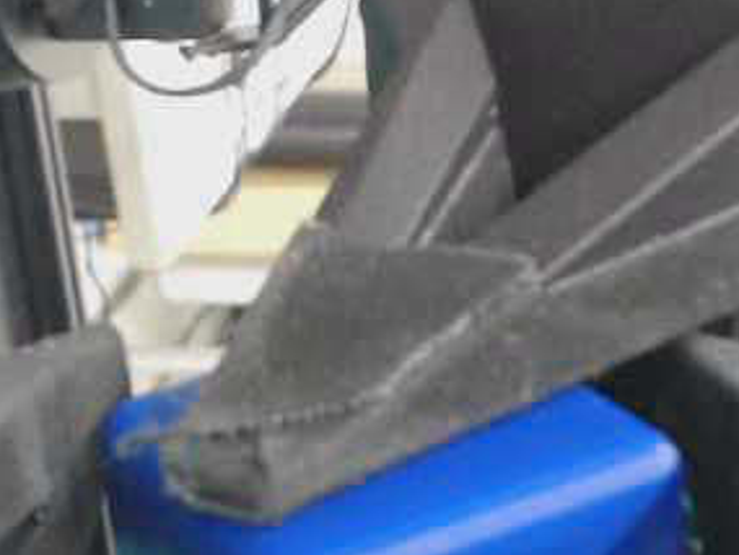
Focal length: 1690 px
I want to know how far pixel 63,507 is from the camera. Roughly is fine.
Approximately 14cm.

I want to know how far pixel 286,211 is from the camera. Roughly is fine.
Approximately 189cm.

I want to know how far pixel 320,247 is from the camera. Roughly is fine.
Approximately 16cm.

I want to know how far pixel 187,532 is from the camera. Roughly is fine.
Approximately 13cm.

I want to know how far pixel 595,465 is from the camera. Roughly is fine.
Approximately 14cm.

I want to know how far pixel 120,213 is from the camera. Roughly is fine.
Approximately 95cm.

